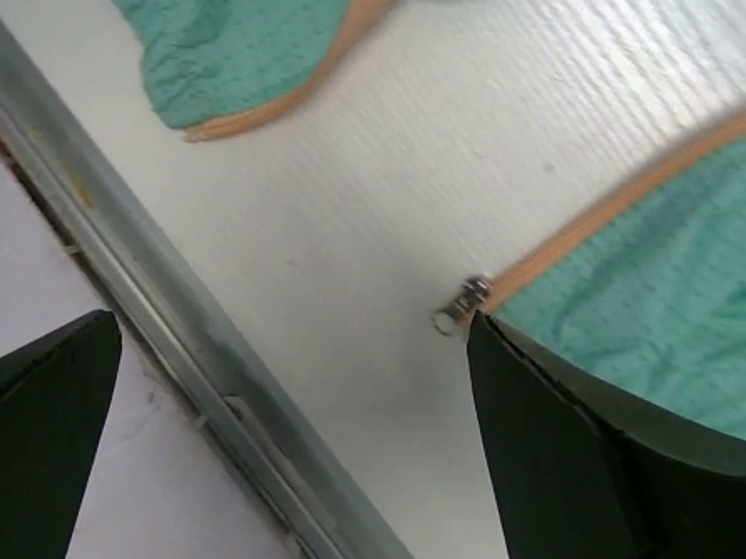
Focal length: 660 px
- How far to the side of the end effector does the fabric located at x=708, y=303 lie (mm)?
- I'd say 129 millimeters to the right.
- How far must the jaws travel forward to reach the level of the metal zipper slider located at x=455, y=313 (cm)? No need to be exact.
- Close to 6 centimeters.
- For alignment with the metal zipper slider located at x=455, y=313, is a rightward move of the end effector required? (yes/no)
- Yes.
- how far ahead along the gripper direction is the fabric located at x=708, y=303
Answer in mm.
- Close to 38 millimeters.
